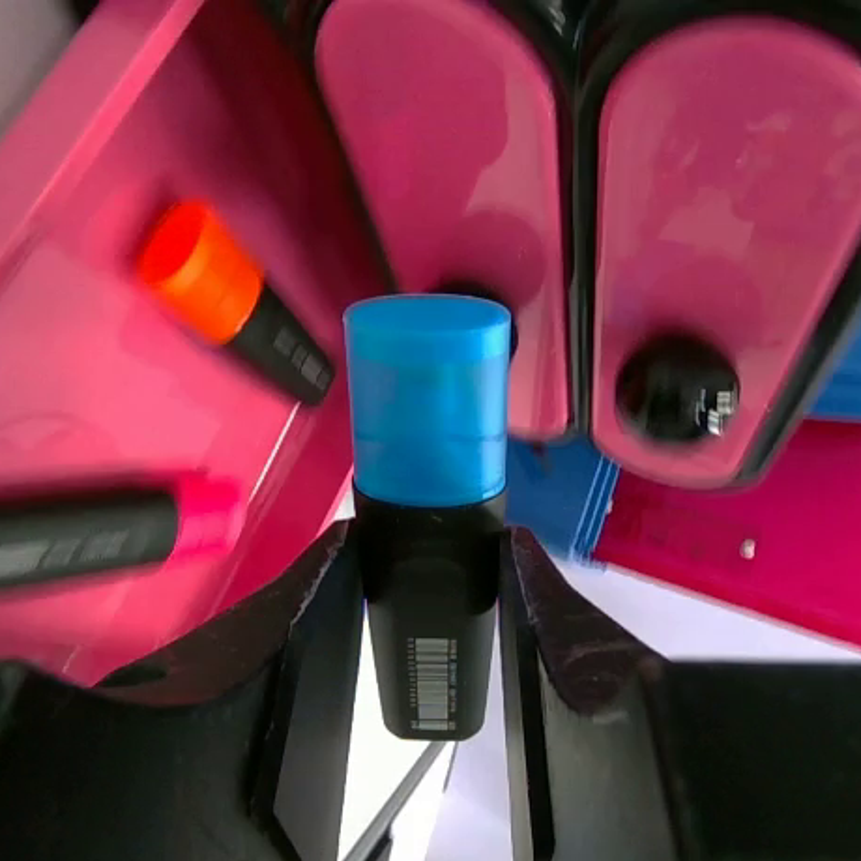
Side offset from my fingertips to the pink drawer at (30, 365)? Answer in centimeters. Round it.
Left 10 centimeters
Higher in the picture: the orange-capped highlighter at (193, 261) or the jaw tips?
The orange-capped highlighter at (193, 261)
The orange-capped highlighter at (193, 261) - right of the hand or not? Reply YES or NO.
NO
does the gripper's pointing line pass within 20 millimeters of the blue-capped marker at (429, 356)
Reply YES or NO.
NO
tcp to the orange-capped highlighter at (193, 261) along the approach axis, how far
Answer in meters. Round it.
About 0.08 meters
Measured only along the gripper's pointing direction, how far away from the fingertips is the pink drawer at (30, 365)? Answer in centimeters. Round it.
About 5 centimeters
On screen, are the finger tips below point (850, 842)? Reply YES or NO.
NO
